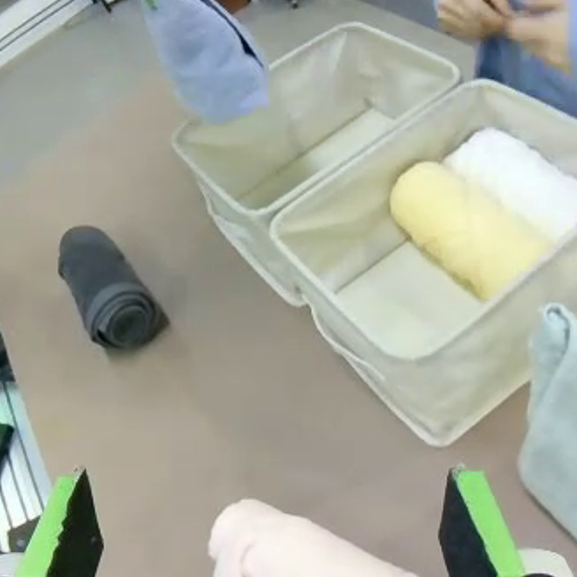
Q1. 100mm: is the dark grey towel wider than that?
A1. no

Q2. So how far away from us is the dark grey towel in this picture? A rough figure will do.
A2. Looking through the camera, the dark grey towel is about 695mm away.

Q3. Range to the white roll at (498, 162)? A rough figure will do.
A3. From where the picture was taken, the white roll at (498, 162) is about 594mm away.

